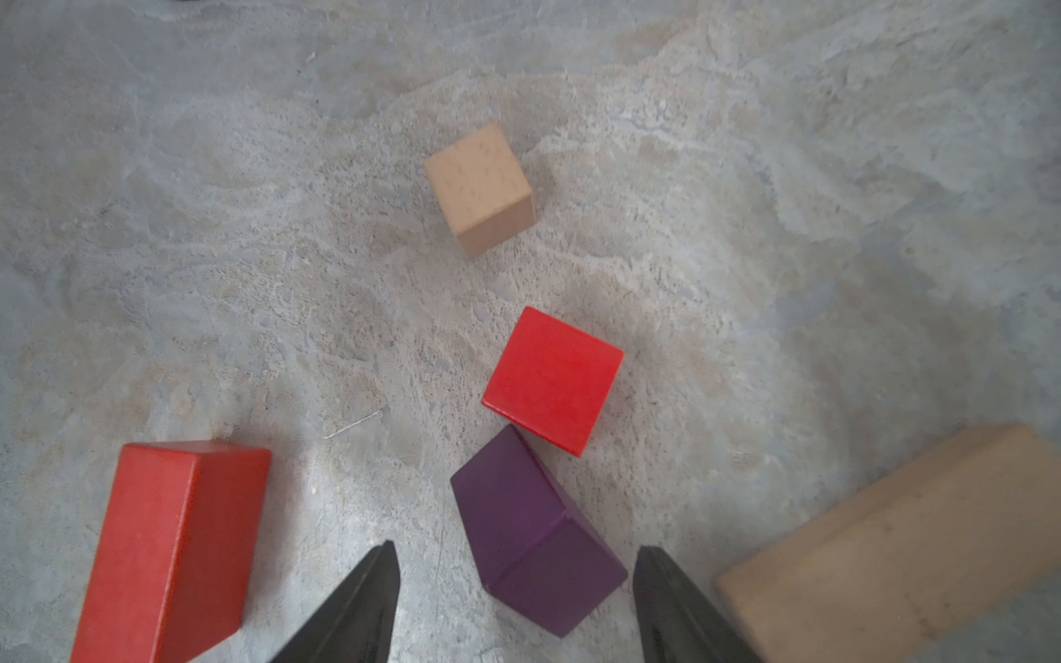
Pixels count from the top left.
Operator: Compute the depth of the red cube at (552, 378) in camera coordinates. I need it in inches. Answer in a sentence.
Robot: That's 4.0 in.
Operator: Compute the depth of the long red block at (172, 552) in camera coordinates. I need it in inches. Answer in a sentence.
Robot: That's 4.3 in.
Operator: Compute the depth of the pale wooden cube at (483, 189) in camera coordinates. I need it in inches. Answer in a sentence.
Robot: That's 4.9 in.
Operator: Is the pale wooden cube at (483, 189) small enough across to fit a 0.6 in opening?
Robot: no
Operator: How broad is the red cube at (552, 378)? I need it in inches. Answer in a sentence.
Robot: My estimate is 1.2 in.
